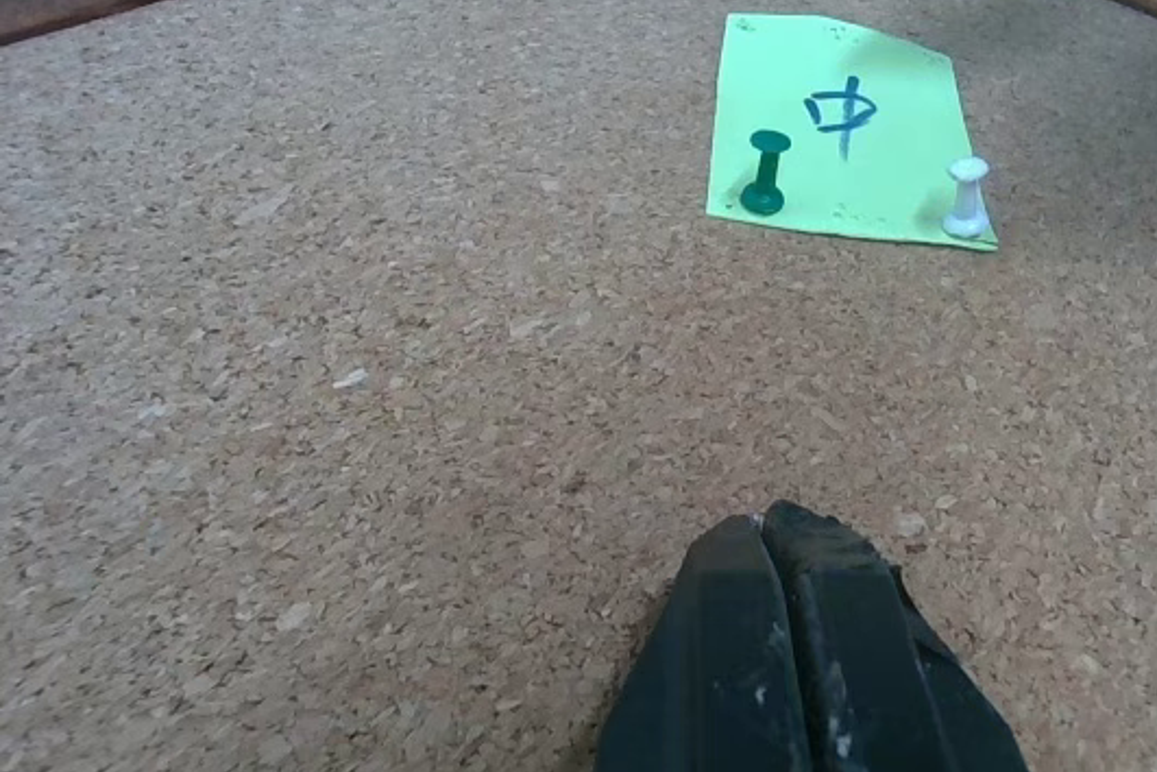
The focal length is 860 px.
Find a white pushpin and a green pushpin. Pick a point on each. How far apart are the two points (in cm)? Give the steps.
White pushpin: pixel (964, 201), depth ≈ 14.7 cm
Green pushpin: pixel (765, 173), depth ≈ 14.5 cm
Difference in the image plane ≈ 3.4 cm
Depth difference = 14.7 - 14.5 = 0.2 cm
Straight-line distance = √(difference in the image plane² + depth difference²) = √(3.4² + 0.2²) = 3.4 cm
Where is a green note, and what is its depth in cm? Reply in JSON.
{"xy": [839, 127], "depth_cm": 17.0}
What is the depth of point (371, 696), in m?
0.089
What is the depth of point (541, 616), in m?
0.097
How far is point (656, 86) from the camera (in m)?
0.172
